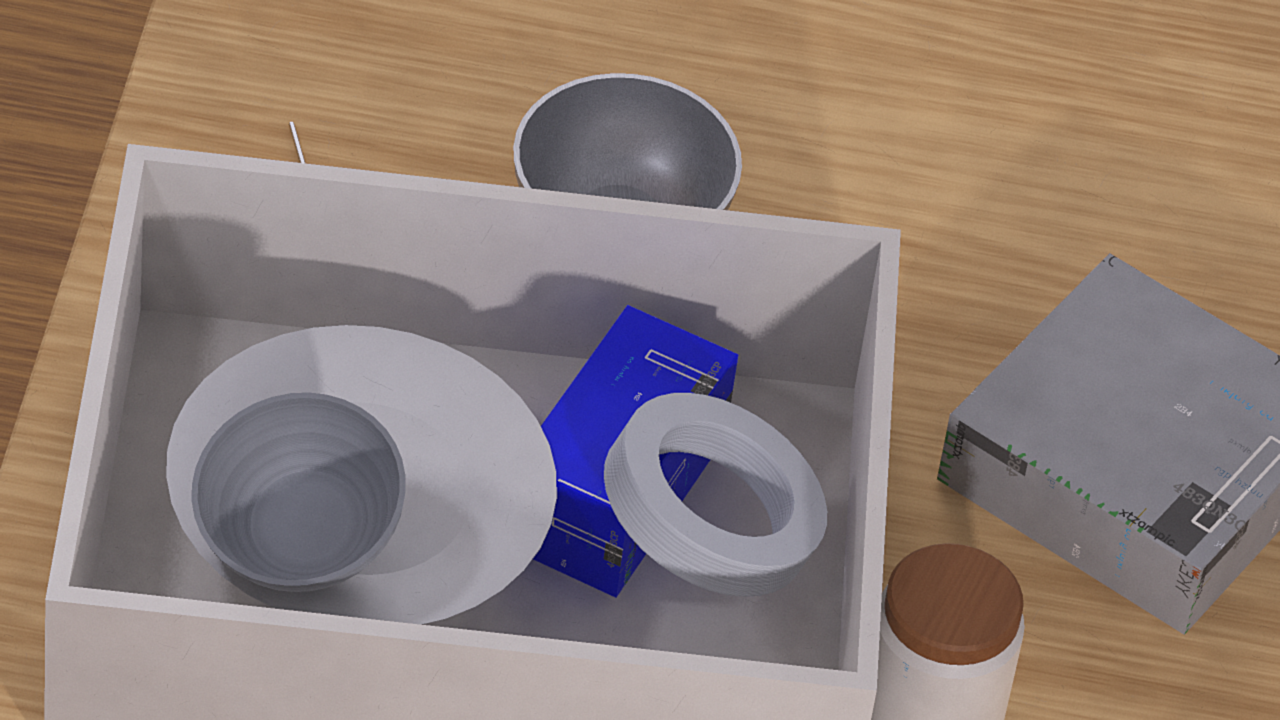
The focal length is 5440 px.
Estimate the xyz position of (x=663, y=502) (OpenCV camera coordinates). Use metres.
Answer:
(0.012, 0.070, 2.679)

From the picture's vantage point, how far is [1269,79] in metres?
3.065

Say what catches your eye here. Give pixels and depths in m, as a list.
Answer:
- bowl (299, 491): 2.697 m

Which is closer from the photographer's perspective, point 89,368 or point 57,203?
point 89,368

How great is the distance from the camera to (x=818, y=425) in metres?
2.865

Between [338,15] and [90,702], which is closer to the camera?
[90,702]

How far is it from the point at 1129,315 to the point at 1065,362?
0.050 m

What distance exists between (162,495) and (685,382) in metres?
0.275

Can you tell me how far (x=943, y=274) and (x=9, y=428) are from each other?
988mm

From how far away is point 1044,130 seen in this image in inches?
119.03

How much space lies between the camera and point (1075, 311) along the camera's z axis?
286.4 cm

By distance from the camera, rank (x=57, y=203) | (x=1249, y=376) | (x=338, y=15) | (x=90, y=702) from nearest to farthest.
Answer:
(x=90, y=702), (x=1249, y=376), (x=338, y=15), (x=57, y=203)

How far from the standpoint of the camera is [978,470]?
282.4cm

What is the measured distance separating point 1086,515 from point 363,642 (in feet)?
1.343

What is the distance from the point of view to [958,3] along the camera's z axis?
3.082 m

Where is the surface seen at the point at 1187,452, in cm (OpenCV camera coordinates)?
(28.3, 4.8, 280.7)

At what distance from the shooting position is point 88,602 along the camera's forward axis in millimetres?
2599

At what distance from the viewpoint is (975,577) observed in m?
2.688
